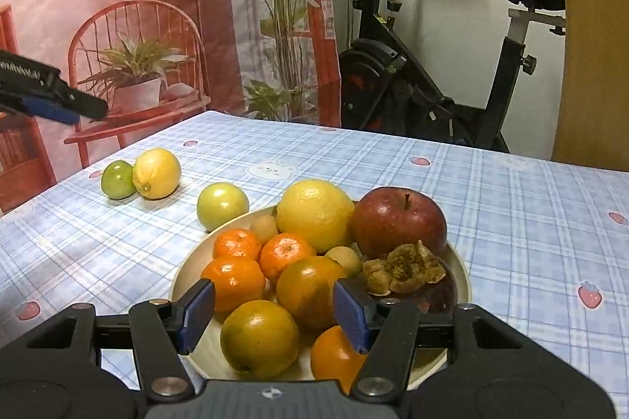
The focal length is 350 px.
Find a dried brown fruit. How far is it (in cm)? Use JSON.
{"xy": [404, 267], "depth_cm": 16.9}
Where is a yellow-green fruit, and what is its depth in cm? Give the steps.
Position in the image: (223, 206)
Edge pixels: (197, 215), (243, 191)
Size in pixels = sqrt((243 - 197)^2 + (215 - 191)^2) = 52 px
True size: about 4.5 cm
Distance = focal length * true size / size in pixels = 350 * 4.5 / 52 = 30.3 cm
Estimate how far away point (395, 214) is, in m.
0.213
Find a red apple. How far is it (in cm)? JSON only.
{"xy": [399, 223], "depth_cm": 20.8}
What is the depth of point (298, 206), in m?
0.252
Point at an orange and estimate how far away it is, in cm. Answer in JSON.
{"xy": [260, 338], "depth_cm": 14.2}
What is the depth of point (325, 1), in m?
1.085
